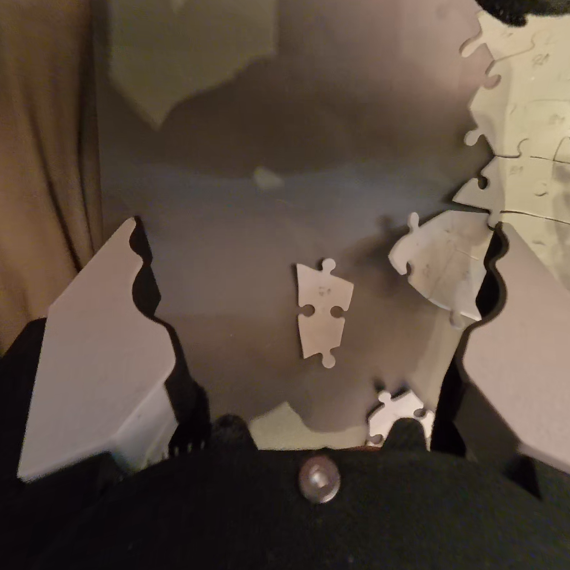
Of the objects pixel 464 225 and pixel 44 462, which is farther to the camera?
pixel 464 225

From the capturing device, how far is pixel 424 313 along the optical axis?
14.6 cm

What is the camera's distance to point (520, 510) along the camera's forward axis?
48 millimetres

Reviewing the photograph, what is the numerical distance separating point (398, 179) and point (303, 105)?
0.049 meters

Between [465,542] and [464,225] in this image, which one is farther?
[464,225]

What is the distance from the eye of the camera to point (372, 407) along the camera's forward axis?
158 mm

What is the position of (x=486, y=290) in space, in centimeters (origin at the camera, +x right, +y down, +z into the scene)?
(5.9, 0.1, 9.6)

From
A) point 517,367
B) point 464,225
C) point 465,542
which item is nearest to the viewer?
point 465,542

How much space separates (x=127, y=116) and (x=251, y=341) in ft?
0.347

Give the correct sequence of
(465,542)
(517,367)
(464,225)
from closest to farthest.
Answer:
1. (465,542)
2. (517,367)
3. (464,225)

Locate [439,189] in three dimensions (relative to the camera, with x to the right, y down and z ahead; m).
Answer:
(0.065, -0.040, 0.134)

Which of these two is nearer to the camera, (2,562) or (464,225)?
(2,562)

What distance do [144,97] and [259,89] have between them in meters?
0.046

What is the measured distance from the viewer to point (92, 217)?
0.169 metres

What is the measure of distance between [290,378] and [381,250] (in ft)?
0.226

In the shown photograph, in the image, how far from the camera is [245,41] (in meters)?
0.127

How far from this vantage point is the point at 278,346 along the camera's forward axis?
155 mm

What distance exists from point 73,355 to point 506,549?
3.19 inches

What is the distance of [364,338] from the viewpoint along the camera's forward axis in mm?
151

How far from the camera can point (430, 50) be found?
121 millimetres

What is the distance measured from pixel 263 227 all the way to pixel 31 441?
9.9 cm

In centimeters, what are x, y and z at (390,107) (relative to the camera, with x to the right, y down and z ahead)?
(4.3, -7.3, 12.8)

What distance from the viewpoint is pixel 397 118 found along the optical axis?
129 mm
